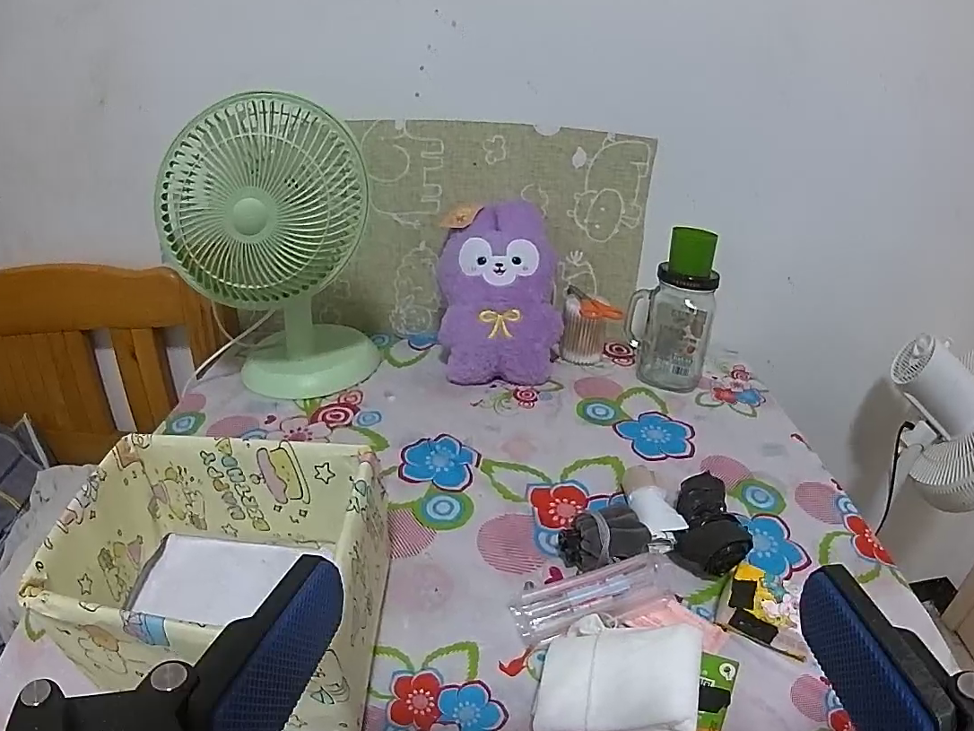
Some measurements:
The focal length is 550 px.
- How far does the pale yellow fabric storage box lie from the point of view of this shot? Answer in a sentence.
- From the viewpoint of this photo, the pale yellow fabric storage box is 32.9 cm away.
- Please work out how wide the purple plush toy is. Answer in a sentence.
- The real-world width of the purple plush toy is close to 12.3 cm.
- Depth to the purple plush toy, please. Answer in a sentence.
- Measured from the camera, the purple plush toy is 59.9 cm away.
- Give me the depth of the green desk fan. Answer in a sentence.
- The green desk fan appears at a camera distance of 40.1 cm.
